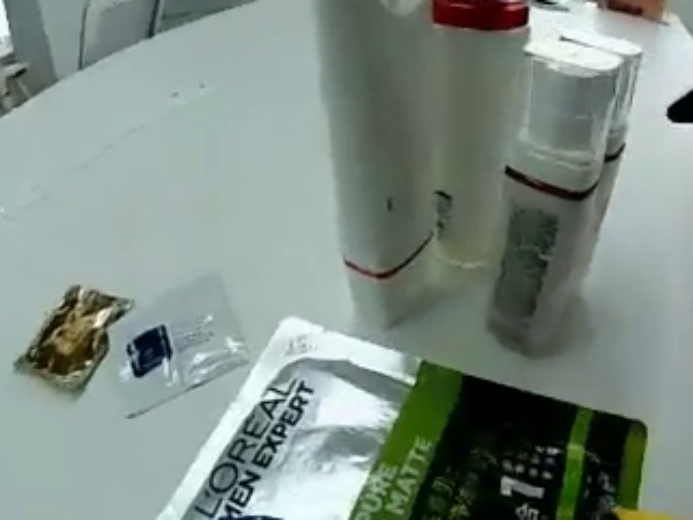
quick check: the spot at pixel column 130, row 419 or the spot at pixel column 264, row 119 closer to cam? the spot at pixel column 130, row 419
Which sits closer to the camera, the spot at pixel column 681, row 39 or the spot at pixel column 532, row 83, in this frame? the spot at pixel column 532, row 83
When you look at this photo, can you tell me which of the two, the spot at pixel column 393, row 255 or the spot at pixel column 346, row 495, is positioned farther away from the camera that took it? the spot at pixel column 393, row 255
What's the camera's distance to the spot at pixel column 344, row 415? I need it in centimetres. approximately 16.4 cm
